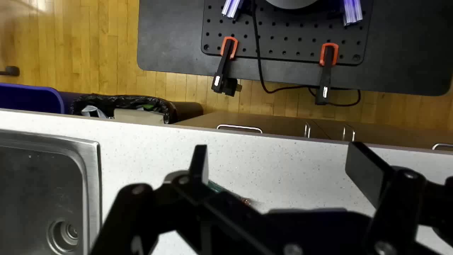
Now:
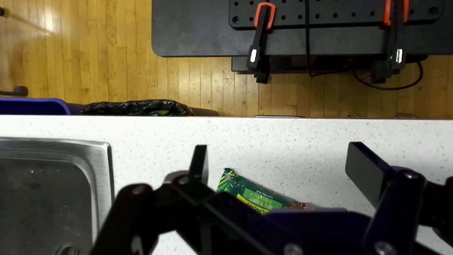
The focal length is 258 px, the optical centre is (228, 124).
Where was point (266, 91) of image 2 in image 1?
[247, 88]
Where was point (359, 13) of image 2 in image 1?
[302, 53]
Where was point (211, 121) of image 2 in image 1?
[180, 131]
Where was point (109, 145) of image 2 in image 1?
[98, 143]
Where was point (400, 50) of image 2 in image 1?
[325, 88]
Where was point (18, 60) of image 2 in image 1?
[10, 40]
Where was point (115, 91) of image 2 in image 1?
[105, 77]
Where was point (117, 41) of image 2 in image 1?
[108, 29]
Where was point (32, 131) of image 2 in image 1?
[33, 127]
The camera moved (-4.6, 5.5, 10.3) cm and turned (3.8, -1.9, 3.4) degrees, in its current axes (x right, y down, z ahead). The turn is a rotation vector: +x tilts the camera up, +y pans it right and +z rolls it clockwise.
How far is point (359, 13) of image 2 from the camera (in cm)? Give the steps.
Match in image 1: (302, 53)
Lens distortion: small
With the camera's turn undone = (302, 53) rotated by (-3.8, 1.9, -3.4) degrees = (306, 66)
Shift in x = 306 - 359 = -53 px
Pixels from centre = 306 - 228 = 78 px
Depth = (focal length * move right - pixels from centre * move ahead) / shift = (258 * (-4.6) - 78 * 10.3) / (-53) = (-1186.8 - 803.4) / (-53) = -1990.2 / (-53) = 37.6 cm
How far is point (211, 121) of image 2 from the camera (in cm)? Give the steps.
Match in image 1: (180, 131)
Lens distortion: small
With the camera's turn undone = (180, 131) rotated by (-3.8, 1.9, -3.4) degrees = (190, 151)
Shift in y = 151 - 121 = 30 px
Pixels from centre = 151 - 124 = 27 px
Depth = (focal length * move down - pixels from centre * move ahead) / shift = (258 * 5.5 - 27 * 10.3) / 30 = (1419 - 278.1) / 30 = 1140.9 / 30 = 38.0 cm
